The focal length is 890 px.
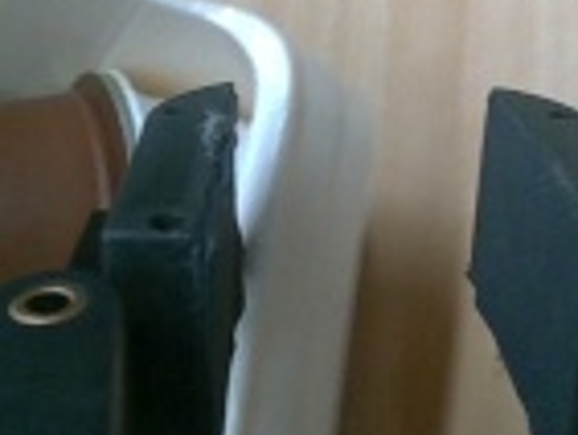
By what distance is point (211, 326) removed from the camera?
7.9 centimetres

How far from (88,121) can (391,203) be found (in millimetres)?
73

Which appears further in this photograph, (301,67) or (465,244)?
(465,244)

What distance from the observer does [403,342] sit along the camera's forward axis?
0.166 m

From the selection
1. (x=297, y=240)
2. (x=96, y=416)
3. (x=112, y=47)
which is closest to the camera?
(x=96, y=416)

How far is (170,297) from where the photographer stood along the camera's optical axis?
0.246ft

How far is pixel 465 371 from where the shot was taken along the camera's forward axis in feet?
0.504

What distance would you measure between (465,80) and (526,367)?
91 millimetres

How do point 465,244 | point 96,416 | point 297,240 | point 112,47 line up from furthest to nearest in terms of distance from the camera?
point 465,244
point 112,47
point 297,240
point 96,416

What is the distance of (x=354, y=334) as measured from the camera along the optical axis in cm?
17.5

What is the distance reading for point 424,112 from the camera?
0.579 ft

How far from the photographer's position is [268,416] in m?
0.107

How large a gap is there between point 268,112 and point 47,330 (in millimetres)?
53

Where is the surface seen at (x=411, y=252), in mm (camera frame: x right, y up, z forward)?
(23, -6, 170)

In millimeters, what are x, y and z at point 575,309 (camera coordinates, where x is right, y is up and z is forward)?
(25, -8, 78)

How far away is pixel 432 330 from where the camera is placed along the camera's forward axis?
0.161 m

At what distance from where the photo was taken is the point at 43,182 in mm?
117

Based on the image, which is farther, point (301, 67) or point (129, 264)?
point (301, 67)

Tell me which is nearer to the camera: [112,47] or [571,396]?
[571,396]

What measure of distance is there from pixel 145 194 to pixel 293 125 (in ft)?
0.129

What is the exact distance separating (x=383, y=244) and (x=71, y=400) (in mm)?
119

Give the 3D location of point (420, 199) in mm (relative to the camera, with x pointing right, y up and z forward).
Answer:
(25, 4, 171)

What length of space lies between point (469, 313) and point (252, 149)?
6.1 centimetres
